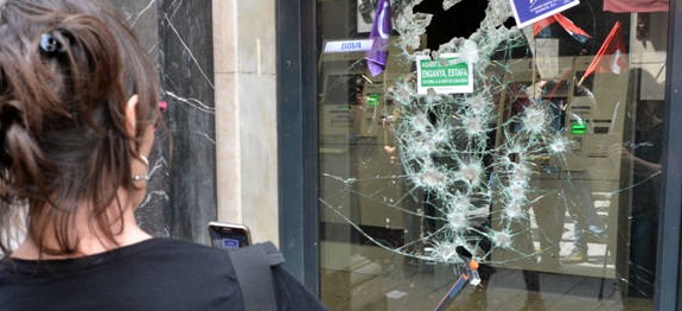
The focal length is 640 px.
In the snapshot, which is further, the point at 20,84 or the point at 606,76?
the point at 606,76

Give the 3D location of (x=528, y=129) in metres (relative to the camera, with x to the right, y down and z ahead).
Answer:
(0.88, -0.12, 3.07)

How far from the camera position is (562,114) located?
298 cm

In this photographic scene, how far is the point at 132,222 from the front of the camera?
1087mm

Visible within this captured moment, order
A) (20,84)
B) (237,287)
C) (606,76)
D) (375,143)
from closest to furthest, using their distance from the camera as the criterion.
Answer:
(20,84), (237,287), (606,76), (375,143)

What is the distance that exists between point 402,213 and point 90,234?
2.48 m

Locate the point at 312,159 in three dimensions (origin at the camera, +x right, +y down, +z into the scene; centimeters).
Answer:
(-16, 2, 350)

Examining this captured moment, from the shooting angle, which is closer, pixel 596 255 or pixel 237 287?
pixel 237 287

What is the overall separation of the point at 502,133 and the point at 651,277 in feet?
2.92

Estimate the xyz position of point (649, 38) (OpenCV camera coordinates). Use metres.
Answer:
(1.28, -0.49, 2.76)

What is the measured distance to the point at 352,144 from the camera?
3.46m

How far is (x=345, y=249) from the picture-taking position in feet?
11.7

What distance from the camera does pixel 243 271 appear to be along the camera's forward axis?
1.08 m

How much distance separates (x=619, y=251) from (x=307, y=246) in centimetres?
155

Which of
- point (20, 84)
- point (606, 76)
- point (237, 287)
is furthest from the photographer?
point (606, 76)

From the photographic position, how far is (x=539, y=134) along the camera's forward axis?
305cm

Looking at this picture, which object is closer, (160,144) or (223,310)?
(223,310)

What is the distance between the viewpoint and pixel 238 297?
3.45ft

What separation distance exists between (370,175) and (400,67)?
1.96ft

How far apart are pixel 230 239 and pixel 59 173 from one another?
112cm

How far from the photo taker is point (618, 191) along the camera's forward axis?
115 inches

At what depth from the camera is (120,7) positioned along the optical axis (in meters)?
3.07

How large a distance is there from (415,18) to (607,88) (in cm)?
96
